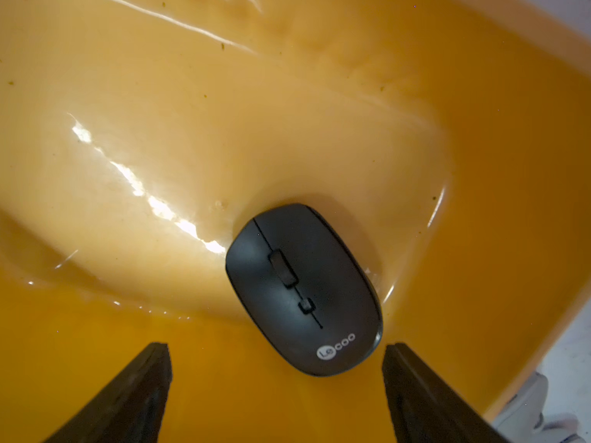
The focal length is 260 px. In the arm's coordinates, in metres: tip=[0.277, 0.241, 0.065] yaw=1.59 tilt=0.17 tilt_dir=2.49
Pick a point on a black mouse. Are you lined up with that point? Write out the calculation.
Black mouse: pixel (298, 279)
Where the gripper would land: (281, 297)
Offset right in the picture ≈ 0.008 m
Offset up in the picture ≈ 0.009 m
Picture right, in the arm's axes = (cos(yaw), sin(yaw)) = (cos(1.59), sin(1.59)) = (-0.019, 1.000)
Picture up, in the arm's axes = (-sin(yaw), cos(yaw)) = (-1.000, -0.019)
Move = offset right × picture right + offset up × picture up = 0.008 × (-0.019, 1.000) + 0.009 × (-1.000, -0.019) = (-0.009, 0.008) m
Target = tip + move = (0.277, 0.241) + (-0.009, 0.008) = (0.268, 0.249) m
Length of the move = √((-0.009)² + 0.008²) = 0.012 m
Lined up (within 0.02 m)? 0.012 < 0.02, so yes
